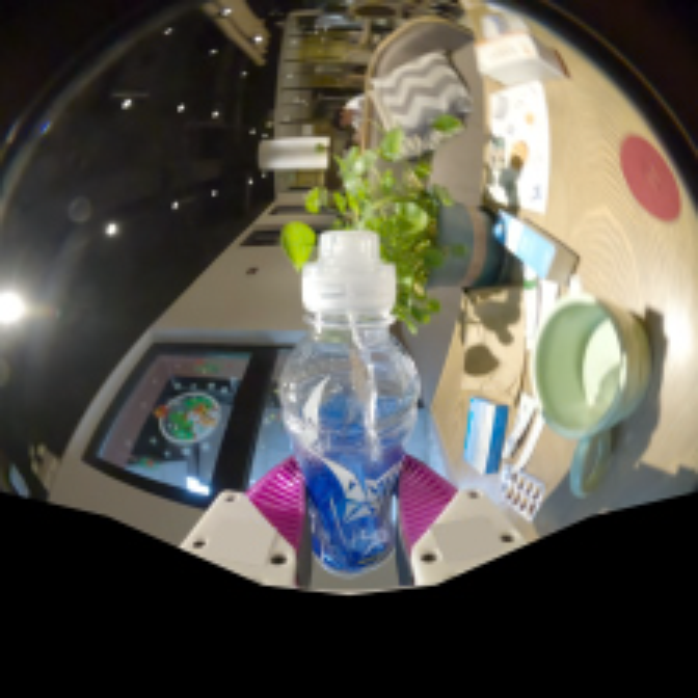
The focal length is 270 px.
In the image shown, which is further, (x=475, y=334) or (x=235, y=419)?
(x=235, y=419)

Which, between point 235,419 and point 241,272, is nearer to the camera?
point 235,419

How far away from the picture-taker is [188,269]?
2482 mm

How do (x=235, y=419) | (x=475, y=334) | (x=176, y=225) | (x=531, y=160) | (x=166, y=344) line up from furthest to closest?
(x=176, y=225), (x=166, y=344), (x=235, y=419), (x=475, y=334), (x=531, y=160)

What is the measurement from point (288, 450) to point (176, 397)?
0.775 m

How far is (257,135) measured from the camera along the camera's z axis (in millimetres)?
3779

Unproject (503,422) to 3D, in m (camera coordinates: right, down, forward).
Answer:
(0.207, 0.101, 0.318)

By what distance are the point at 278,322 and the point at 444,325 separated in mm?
1246

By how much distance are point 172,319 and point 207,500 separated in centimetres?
155.5

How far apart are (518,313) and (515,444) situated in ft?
0.552

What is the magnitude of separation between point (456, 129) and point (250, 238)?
402.7 cm

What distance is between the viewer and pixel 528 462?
0.256 meters

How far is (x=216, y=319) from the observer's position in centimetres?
188.2

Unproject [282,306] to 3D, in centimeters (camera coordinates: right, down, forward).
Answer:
(-53.6, -31.7, 206.5)

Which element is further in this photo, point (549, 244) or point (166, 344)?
point (166, 344)

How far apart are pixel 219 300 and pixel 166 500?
5.716 feet

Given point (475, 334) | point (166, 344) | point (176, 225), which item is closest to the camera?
point (475, 334)

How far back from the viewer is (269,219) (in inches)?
176.09

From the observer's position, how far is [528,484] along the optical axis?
24.5 cm

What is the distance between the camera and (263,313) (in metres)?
1.969

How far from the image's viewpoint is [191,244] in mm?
2519

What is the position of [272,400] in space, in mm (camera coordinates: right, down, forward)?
(-426, 289, 1428)

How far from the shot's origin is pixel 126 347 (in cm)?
155.1
